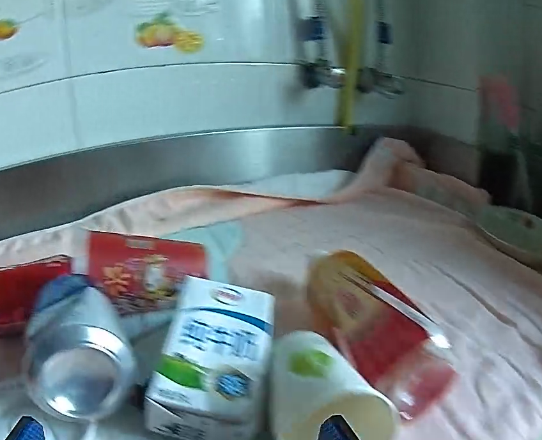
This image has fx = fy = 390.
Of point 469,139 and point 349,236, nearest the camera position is point 349,236.
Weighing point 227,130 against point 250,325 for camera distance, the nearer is point 250,325.
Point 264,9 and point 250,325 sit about 0.52m from each other.
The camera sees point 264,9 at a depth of 0.57m.
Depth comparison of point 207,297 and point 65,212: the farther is point 65,212.
